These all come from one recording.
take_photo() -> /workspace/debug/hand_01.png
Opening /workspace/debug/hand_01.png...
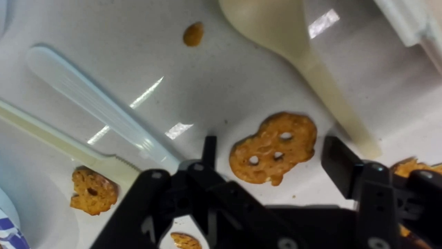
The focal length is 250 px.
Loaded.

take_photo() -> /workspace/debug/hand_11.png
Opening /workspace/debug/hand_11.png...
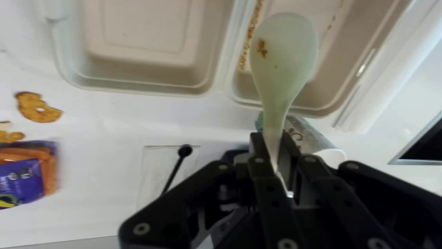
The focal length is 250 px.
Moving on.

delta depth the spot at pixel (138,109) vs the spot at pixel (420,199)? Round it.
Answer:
~21 cm
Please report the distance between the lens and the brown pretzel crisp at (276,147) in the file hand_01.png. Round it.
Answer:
~16 cm
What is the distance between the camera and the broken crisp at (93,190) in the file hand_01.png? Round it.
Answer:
~18 cm
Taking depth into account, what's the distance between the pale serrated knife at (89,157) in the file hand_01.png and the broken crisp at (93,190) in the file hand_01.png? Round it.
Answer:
~3 cm
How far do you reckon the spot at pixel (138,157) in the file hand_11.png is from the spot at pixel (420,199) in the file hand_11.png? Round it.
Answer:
~33 cm
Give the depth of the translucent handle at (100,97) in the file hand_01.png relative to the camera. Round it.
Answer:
~15 cm
